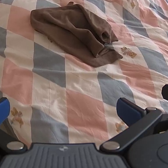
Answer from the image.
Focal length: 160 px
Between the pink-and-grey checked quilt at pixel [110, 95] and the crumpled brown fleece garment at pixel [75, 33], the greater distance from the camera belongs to the crumpled brown fleece garment.
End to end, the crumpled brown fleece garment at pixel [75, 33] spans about 40.3 cm.
